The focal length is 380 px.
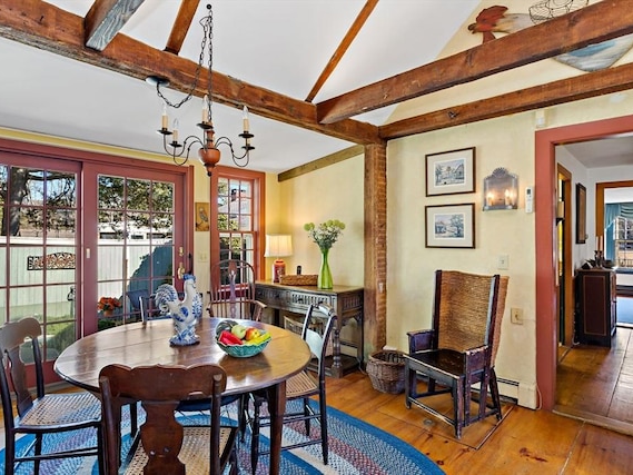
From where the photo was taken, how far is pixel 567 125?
297 centimetres

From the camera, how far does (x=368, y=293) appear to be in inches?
154

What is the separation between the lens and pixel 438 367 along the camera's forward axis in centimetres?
278

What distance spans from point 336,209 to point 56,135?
2812 mm

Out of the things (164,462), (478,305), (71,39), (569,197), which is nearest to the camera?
(164,462)

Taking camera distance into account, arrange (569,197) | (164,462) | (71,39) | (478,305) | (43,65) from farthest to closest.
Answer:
(569,197)
(478,305)
(43,65)
(71,39)
(164,462)

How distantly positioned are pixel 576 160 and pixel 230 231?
4.84 meters

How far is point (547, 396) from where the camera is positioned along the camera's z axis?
3.04 meters

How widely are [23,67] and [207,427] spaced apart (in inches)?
95.4

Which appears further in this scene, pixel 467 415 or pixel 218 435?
pixel 467 415

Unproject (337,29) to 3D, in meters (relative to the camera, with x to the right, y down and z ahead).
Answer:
(0.15, -1.53, 2.81)

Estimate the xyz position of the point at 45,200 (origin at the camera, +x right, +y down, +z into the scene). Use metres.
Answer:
(-2.42, -0.33, 3.35)

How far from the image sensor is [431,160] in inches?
145

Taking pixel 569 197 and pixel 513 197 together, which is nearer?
pixel 513 197

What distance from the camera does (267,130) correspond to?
3666 millimetres

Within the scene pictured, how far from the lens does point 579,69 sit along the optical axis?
2731 millimetres

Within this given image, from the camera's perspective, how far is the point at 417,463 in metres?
2.32

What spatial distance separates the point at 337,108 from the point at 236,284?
2481 mm

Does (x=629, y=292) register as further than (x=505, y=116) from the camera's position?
Yes

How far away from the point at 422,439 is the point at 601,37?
2.57 m

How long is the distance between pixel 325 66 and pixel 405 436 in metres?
2.78

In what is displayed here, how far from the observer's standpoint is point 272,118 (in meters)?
3.04

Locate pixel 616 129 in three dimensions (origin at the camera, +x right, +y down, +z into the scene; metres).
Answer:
(2.13, -0.77, 2.77)
